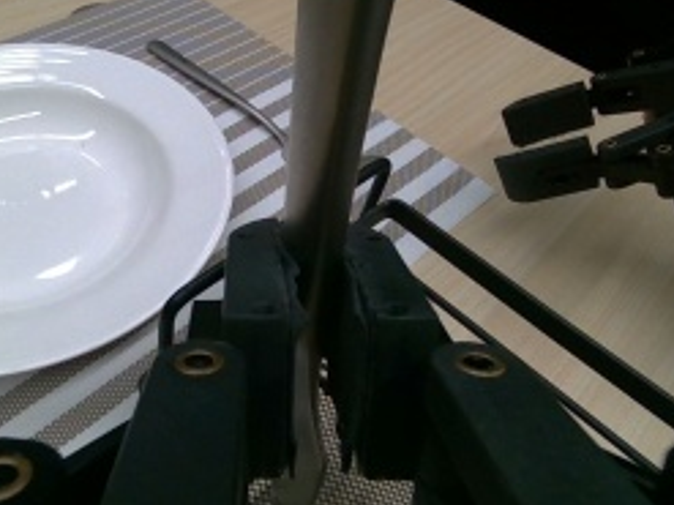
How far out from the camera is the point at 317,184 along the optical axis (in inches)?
3.35

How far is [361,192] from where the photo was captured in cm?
34.2

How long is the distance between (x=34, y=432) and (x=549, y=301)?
0.250 metres

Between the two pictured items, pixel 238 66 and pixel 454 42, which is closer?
pixel 238 66

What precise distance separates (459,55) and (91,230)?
11.97 inches

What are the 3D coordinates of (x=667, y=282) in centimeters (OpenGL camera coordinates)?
(17.4, -1.6, -34.1)

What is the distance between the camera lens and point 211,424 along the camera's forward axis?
0.200 feet

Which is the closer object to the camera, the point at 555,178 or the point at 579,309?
the point at 555,178

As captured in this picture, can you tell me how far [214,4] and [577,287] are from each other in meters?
0.323

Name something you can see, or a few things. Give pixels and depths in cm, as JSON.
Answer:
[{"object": "knife", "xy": [342, 121], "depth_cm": 7.8}]

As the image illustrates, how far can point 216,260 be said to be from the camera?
0.958 feet

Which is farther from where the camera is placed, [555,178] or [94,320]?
[555,178]

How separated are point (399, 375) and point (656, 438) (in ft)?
0.799

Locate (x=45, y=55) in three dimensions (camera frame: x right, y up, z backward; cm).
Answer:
(-16.6, 11.2, -31.5)

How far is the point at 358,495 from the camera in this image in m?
0.237

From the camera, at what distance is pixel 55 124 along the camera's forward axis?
31.2 cm

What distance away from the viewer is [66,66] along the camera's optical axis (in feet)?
1.036

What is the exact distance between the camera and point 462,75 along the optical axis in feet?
1.437
